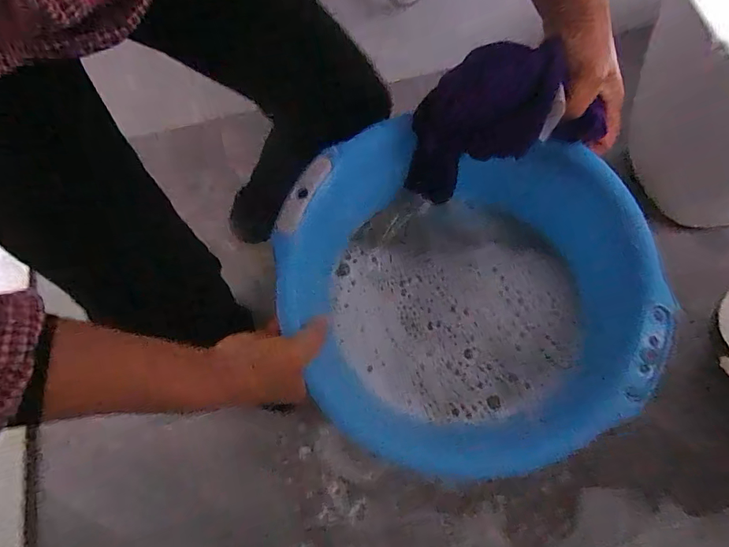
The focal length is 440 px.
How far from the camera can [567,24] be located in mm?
352

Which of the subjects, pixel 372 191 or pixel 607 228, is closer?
pixel 607 228

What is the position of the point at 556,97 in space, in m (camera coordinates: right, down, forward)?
(0.157, -0.144, 0.351)

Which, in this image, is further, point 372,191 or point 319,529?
point 319,529

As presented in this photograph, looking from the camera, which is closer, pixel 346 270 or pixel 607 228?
pixel 607 228

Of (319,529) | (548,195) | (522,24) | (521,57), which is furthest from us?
(522,24)

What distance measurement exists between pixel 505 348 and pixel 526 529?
41.8cm

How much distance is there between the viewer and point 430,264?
485mm

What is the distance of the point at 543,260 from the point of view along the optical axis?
1.507 feet

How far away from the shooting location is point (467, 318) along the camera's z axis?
462 millimetres

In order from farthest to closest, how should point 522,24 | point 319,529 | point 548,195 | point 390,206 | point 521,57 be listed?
point 522,24 > point 319,529 > point 390,206 > point 548,195 > point 521,57

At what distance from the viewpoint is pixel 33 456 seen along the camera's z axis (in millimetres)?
745

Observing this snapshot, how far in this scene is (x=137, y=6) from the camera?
0.374 metres

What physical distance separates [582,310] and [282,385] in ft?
0.956

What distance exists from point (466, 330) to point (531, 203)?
0.154 metres

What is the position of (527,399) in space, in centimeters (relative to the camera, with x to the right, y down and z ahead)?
(15.8, 12.1, 41.7)

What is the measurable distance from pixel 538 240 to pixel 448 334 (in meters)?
0.141

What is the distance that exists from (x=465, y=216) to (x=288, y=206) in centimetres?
20.2

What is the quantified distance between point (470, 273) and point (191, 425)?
559 mm

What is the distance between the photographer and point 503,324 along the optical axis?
17.88 inches

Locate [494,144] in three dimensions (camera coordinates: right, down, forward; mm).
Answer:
(120, -119, 400)

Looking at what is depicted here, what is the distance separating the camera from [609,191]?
1.271 ft

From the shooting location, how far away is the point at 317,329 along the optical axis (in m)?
0.388
